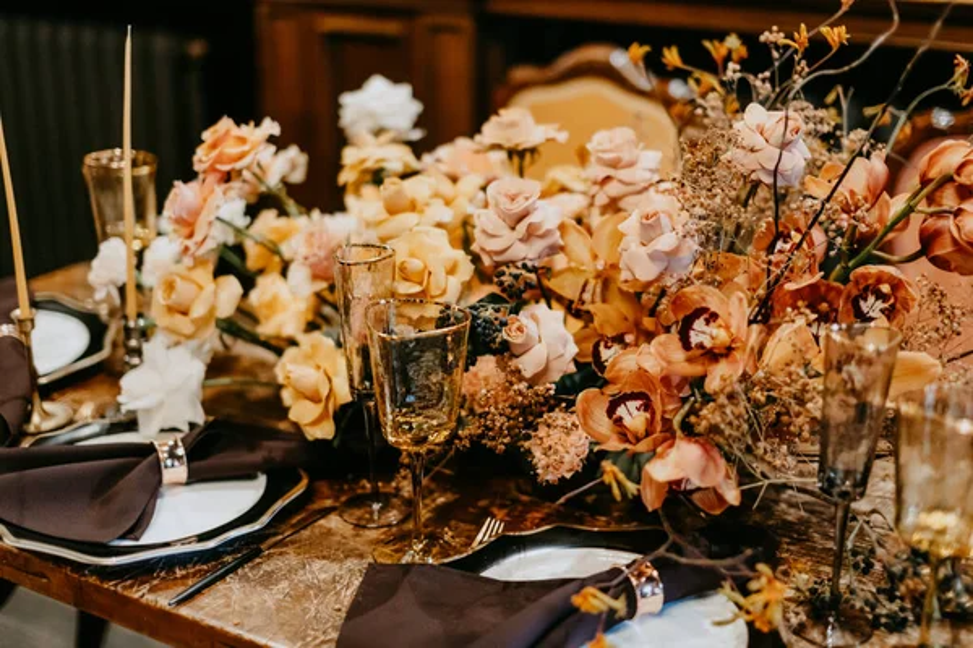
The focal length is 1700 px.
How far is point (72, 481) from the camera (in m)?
1.34
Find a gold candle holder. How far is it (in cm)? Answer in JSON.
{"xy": [39, 407], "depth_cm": 148.5}
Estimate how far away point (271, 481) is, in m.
1.38
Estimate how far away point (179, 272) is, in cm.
148.5
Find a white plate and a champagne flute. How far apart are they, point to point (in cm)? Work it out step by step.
White plate: pixel (192, 503), depth ≈ 135.3 cm
Champagne flute: pixel (354, 298), depth ≈ 131.4 cm
Difference across the image ≈ 20.8 cm
Depth difference = 135.3 - 131.4 = 3.9 cm
Total distance = √(difference across the image² + depth difference²) = √(20.8² + 3.9²) = 21.2 cm
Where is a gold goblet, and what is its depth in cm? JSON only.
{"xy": [417, 394], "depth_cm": 125.2}
